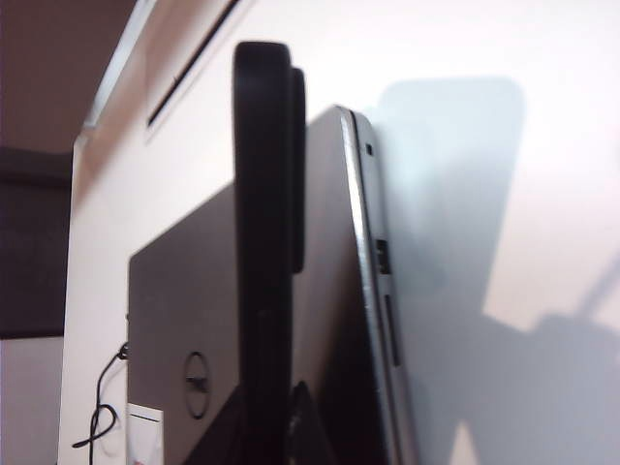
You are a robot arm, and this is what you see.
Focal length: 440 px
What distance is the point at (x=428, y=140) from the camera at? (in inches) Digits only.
6.7

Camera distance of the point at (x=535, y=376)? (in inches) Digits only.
5.2

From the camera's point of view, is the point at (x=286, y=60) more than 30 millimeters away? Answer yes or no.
yes

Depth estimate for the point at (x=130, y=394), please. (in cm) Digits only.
40.1

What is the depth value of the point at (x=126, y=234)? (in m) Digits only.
0.546

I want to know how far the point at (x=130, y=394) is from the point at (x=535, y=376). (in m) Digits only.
0.370

